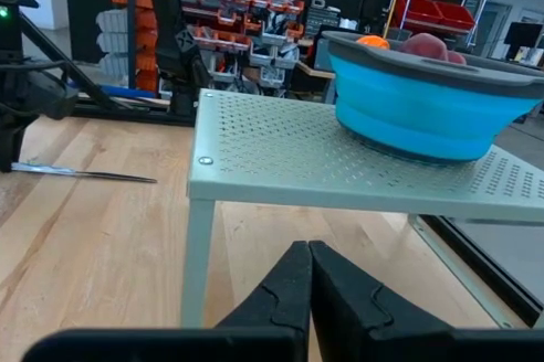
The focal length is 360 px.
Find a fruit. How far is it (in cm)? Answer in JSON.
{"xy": [427, 43], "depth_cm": 30.3}
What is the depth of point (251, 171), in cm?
22.6
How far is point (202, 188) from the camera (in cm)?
20.6
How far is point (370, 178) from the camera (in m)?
0.249
